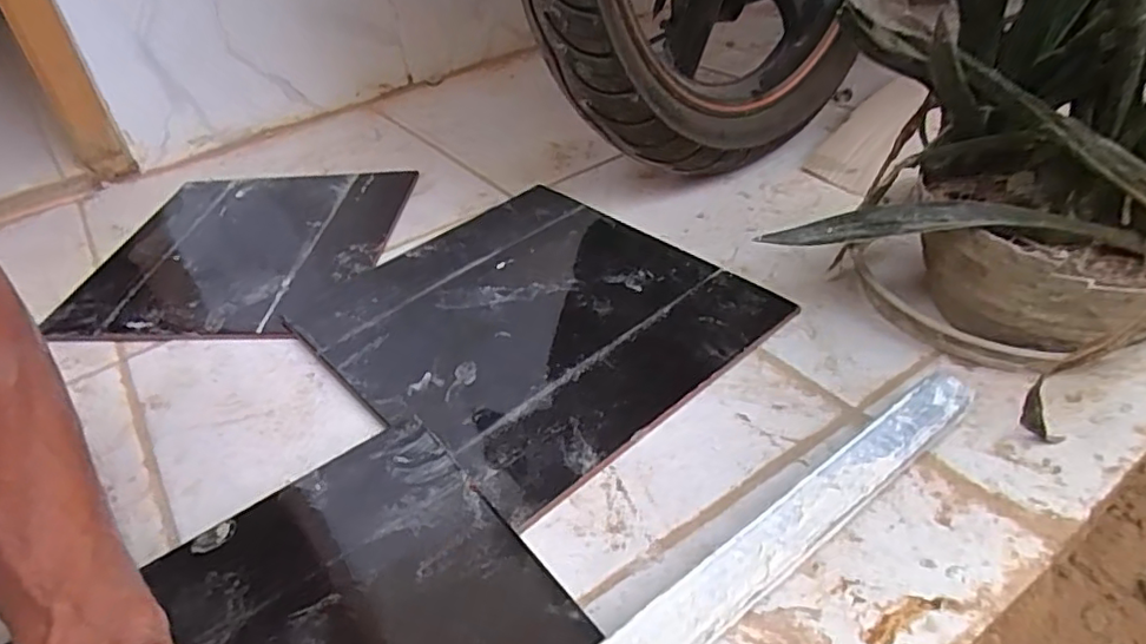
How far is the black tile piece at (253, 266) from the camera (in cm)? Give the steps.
Opposite edges: (43, 332), (416, 174)
True span: about 40.8 cm
Span in pixels = sqrt((416 - 43)^2 + (332 - 174)^2) = 405 px
Focal length: about 680 px
Distance = focal length * true span / span in pixels = 680 * 40.8 / 405 = 68.5 cm
